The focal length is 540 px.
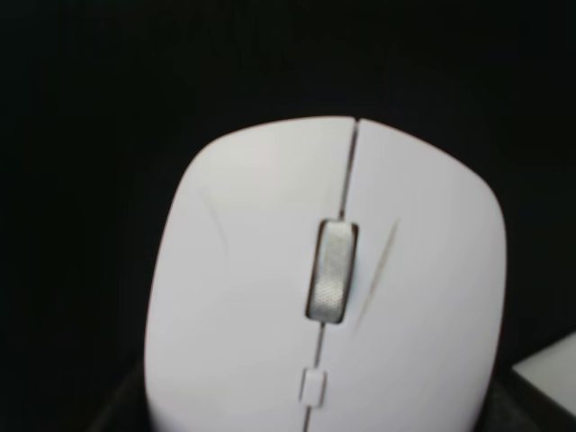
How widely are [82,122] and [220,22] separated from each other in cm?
5.9

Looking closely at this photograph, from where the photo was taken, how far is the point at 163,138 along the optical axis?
186 mm

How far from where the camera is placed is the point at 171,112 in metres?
0.183

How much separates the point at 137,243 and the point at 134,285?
1.7 centimetres

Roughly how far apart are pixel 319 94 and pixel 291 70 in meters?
0.012

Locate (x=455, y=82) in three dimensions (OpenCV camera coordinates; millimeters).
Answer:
(54, -44, 173)

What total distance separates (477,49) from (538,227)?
63 mm

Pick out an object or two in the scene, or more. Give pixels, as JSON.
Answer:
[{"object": "mouse", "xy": [328, 288]}]

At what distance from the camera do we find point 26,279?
20.5 centimetres

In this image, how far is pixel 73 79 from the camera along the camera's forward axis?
0.183 metres

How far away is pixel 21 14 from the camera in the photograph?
179 mm

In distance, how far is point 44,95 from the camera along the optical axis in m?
0.185

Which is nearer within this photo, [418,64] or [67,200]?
[418,64]

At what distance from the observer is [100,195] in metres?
0.193

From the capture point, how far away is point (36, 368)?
0.215 metres

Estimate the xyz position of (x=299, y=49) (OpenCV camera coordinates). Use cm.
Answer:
(0.4, -5.4, 17.4)

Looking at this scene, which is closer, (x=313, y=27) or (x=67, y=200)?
(x=313, y=27)
